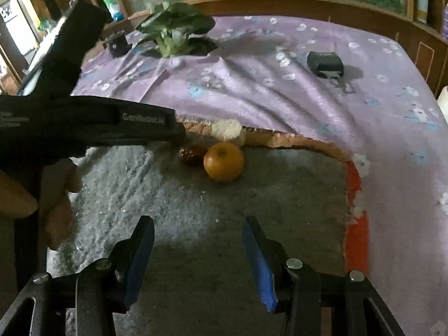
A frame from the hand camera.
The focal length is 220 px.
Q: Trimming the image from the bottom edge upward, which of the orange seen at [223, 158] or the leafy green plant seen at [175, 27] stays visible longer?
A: the leafy green plant
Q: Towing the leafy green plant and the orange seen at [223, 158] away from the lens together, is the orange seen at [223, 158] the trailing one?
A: yes
